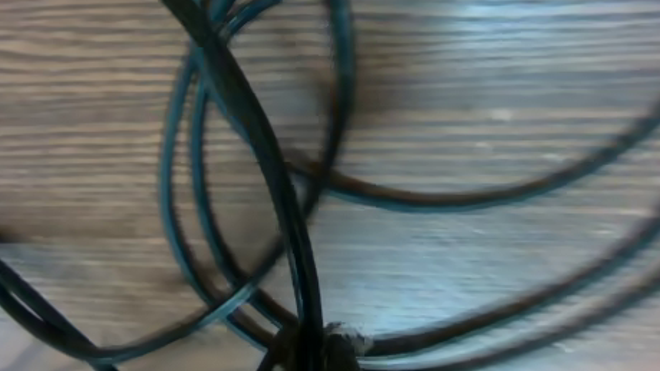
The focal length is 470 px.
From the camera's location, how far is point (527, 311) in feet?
0.50

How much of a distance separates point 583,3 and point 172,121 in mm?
123

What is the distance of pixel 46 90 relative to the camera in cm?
15.2

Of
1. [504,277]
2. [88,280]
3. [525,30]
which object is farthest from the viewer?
[88,280]

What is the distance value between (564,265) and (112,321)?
161 millimetres

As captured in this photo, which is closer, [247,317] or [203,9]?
[203,9]

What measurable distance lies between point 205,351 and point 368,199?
0.283ft

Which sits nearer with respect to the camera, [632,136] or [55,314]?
[632,136]

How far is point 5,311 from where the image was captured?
0.17 metres

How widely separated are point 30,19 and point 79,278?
92 millimetres

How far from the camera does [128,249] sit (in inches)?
6.49

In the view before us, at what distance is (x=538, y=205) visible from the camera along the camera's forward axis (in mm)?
141

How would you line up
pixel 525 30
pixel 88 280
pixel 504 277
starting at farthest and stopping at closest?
1. pixel 88 280
2. pixel 504 277
3. pixel 525 30

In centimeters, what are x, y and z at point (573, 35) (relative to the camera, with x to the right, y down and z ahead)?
(6.6, -4.1, 12.7)

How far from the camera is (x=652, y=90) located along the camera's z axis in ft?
0.42

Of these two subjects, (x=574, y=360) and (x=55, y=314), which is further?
(x=55, y=314)

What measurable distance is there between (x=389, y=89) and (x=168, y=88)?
0.07 metres

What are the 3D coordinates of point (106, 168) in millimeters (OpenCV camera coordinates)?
(-76, -6, 157)

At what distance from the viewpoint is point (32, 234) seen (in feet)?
0.55

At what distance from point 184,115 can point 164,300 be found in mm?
69

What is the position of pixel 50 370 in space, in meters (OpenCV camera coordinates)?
(-0.115, 0.076, 0.187)

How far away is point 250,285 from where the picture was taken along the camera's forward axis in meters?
0.16

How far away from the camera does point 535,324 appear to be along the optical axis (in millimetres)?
152
